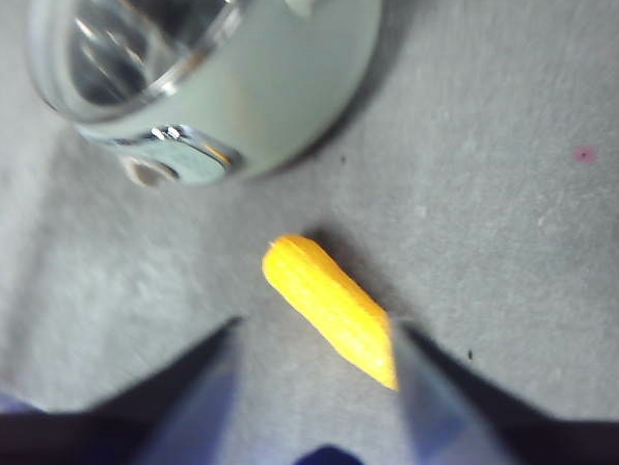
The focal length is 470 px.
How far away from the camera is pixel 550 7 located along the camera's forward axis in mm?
296

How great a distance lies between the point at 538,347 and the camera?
25.9cm

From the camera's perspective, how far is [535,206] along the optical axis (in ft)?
0.905

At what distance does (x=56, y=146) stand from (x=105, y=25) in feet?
0.887

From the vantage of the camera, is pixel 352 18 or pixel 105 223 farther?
pixel 105 223

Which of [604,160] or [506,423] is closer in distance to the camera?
[506,423]

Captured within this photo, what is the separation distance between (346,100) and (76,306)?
349mm

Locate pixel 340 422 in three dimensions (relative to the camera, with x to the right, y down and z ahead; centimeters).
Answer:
(2.1, 12.8, 31.3)

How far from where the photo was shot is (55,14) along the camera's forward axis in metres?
0.356

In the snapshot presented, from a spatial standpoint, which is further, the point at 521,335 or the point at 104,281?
the point at 104,281

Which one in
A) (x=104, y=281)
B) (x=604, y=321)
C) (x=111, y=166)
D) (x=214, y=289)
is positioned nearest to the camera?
(x=604, y=321)

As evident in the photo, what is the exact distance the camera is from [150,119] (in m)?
0.281

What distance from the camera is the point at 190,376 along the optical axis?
9.2cm

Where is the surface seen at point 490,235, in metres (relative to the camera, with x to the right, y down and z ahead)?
(0.112, 0.002, 0.286)

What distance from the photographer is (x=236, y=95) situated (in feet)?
0.926

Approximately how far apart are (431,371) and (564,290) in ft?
0.647

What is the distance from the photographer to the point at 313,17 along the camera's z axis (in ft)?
0.911

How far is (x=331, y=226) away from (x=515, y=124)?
14.1 centimetres

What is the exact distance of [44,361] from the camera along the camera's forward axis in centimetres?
49.5

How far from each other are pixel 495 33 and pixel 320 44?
0.120 meters

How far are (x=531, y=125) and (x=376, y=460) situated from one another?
0.757ft

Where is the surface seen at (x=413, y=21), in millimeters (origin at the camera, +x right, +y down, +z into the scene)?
(78, -157, 349)

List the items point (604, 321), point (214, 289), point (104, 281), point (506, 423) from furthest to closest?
point (104, 281), point (214, 289), point (604, 321), point (506, 423)
